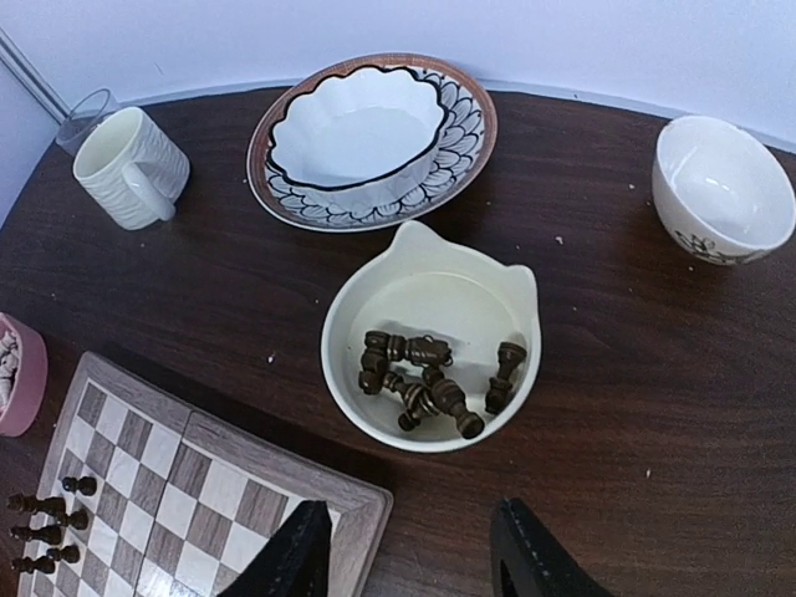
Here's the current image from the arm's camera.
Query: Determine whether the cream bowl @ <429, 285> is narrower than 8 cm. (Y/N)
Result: N
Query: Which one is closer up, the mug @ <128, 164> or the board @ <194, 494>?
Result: That's the board.
